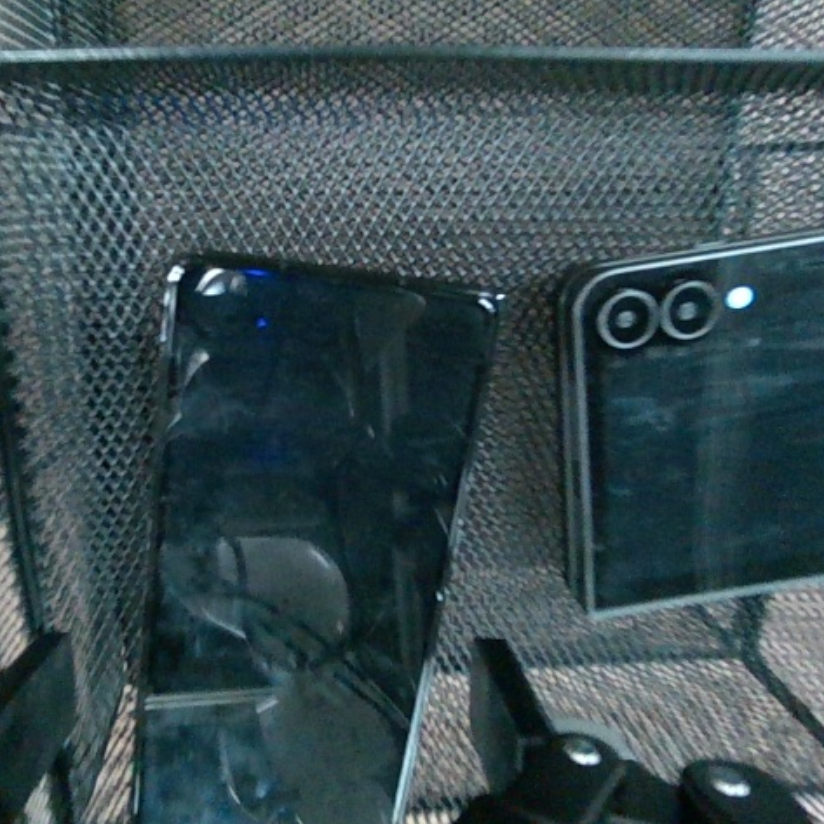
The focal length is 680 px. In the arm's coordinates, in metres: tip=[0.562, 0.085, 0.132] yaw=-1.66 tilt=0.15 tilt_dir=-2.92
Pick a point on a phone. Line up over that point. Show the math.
Phone: at (720, 363)
Where the gripper would land: (278, 654)
Offset right in the picture ≈ 0.096 m
Offset up in the picture ≈ 0.072 m
Picture right, in the arm's axes = (cos(yaw), sin(yaw)) = (cos(-1.66), sin(-1.66)) = (-0.089, -0.996)
Picture up, in the arm's axes = (-sin(yaw), cos(yaw)) = (0.996, -0.089)
Move = offset right · picture right + offset up · picture up = 0.096 · (-0.089, -0.996) + 0.072 · (0.996, -0.089) = (0.063, -0.102) m
Target = tip + move = (0.562, 0.085) + (0.063, -0.102) = (0.625, -0.017) m
Length of the move = √(0.063² + (-0.102)²) = 0.120 m
Lined up to begin with (within 0.02 m)? 0.120 ≥ 0.02, so no
